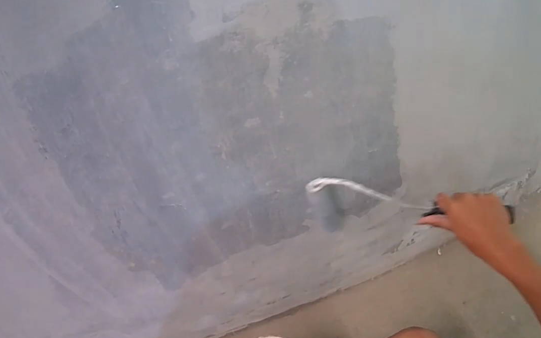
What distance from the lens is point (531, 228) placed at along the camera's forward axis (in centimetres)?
72.0

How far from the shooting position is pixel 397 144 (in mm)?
488

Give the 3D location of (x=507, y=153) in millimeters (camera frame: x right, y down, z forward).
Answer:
(573, -58, 599)

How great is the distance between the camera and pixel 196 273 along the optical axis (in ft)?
1.775

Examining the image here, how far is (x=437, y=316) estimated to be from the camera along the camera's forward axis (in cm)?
63.1

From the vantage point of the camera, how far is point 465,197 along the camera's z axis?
0.361m

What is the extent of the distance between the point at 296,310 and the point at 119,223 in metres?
0.516

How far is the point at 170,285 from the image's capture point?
1.770 ft

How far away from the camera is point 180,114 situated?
0.363 metres

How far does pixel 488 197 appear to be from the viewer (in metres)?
0.348

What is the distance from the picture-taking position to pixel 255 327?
722 millimetres

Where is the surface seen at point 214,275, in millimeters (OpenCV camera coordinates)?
(-111, 198, 558)

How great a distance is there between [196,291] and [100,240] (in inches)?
9.07

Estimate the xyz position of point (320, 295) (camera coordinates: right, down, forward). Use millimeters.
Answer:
(118, 310, 715)
